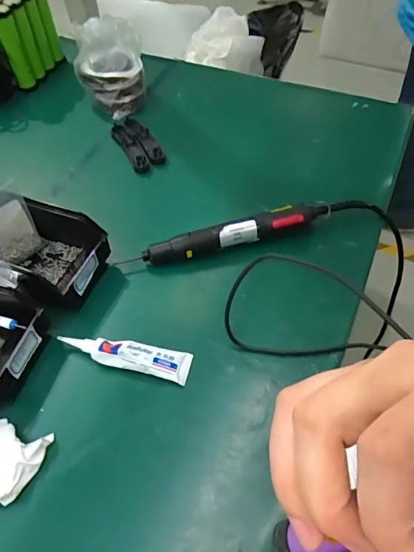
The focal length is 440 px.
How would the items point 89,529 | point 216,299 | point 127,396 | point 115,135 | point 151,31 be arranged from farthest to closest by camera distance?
point 151,31, point 115,135, point 216,299, point 127,396, point 89,529

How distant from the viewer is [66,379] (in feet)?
1.608

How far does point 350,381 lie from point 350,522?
0.044 metres

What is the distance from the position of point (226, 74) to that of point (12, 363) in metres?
0.711

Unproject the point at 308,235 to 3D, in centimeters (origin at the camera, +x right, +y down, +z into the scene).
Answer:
(13.9, -5.5, 60.3)

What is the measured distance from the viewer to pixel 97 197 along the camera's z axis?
0.744 metres

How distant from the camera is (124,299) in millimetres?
560

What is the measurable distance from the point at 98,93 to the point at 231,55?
1.238 feet

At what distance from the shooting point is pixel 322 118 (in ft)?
2.533

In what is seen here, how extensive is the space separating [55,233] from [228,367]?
0.302m

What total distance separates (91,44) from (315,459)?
80.0 centimetres

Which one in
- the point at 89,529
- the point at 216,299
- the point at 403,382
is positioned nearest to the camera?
the point at 403,382

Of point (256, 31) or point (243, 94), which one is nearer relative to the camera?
point (243, 94)

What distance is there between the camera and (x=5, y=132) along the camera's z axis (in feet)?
2.613

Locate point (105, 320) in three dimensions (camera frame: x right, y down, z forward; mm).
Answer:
(-124, 55, 539)

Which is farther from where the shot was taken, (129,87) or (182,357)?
(129,87)

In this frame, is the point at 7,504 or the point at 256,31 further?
the point at 256,31

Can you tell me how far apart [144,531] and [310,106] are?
70.3cm

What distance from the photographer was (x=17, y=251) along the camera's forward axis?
0.586 meters

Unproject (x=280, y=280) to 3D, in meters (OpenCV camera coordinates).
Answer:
(0.093, 0.006, 0.557)

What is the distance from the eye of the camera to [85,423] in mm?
463

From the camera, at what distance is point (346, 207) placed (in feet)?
2.032

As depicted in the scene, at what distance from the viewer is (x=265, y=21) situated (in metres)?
1.152
